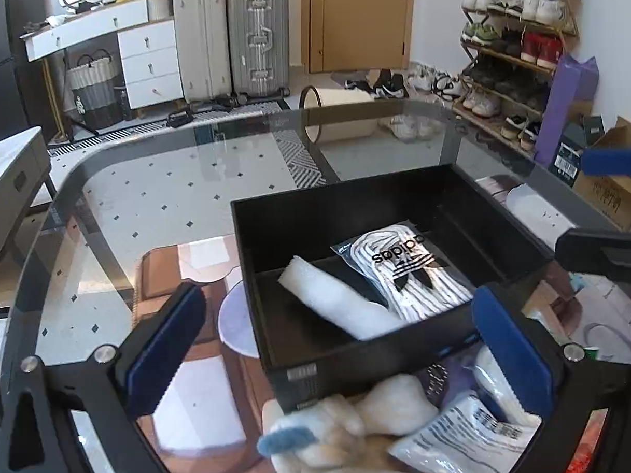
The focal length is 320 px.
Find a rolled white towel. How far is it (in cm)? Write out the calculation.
Position in the image: (337, 306)
Edge pixels: (330, 322), (352, 287)
Span in pixels = √((352 - 330)² + (322 - 287)²) = 41 px
True span ≈ 2.5 cm
Distance from the camera = focal length × true span / span in pixels = 320 × 2.5 / 41 = 19.5 cm
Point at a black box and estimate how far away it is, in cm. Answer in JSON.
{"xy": [342, 195], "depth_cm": 22.2}
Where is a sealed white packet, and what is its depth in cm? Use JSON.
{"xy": [467, 444], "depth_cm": 12.3}
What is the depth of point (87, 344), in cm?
16.4
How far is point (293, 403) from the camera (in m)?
0.135
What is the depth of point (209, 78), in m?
1.644
